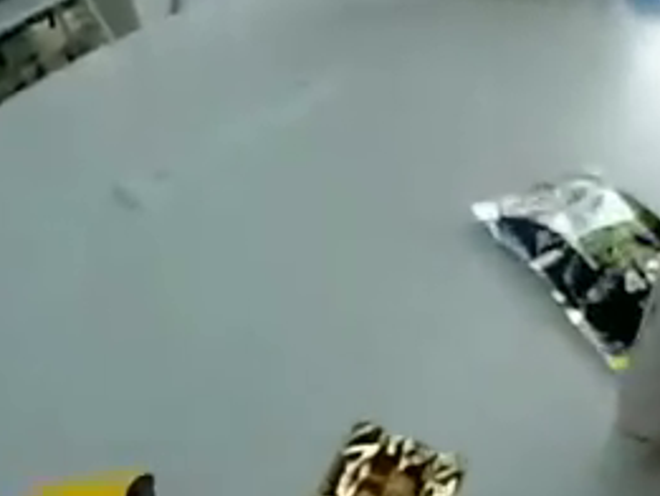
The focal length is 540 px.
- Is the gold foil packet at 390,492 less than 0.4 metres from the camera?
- yes
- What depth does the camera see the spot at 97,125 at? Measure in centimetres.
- 62.3 centimetres
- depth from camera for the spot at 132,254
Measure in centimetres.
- 41.0 centimetres
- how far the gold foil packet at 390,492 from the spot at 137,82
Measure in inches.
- 26.4 inches
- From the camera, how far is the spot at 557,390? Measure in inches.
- 10.2 inches
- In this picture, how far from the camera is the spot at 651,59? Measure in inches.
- 21.3 inches
